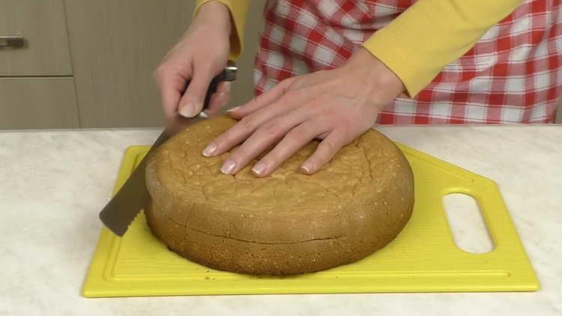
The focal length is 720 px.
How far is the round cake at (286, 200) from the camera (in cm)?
74.3
